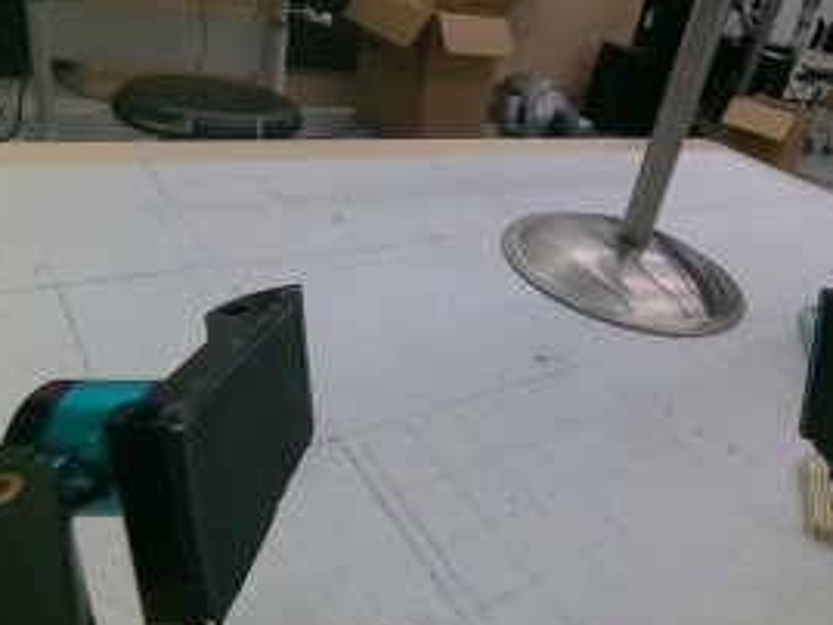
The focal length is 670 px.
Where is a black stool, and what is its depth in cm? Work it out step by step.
Location: (181, 106)
Edges: (113, 106), (295, 106)
Size in pixels = 295 - 113 = 182 px
Physical size ≈ 29.5 cm
Distance = focal length · physical size / size in pixels = 670 · 29.5 / 182 = 108.6 cm
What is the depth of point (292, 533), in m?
0.197
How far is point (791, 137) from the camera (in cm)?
284.6
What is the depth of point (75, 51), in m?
1.681
